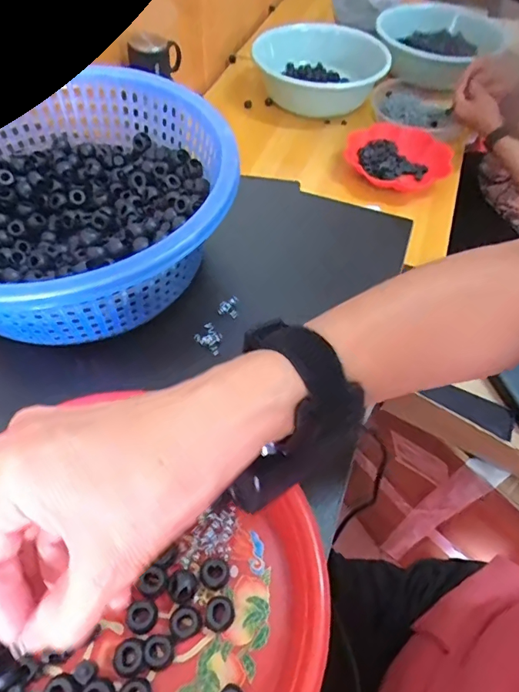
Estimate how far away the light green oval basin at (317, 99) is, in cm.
109.2
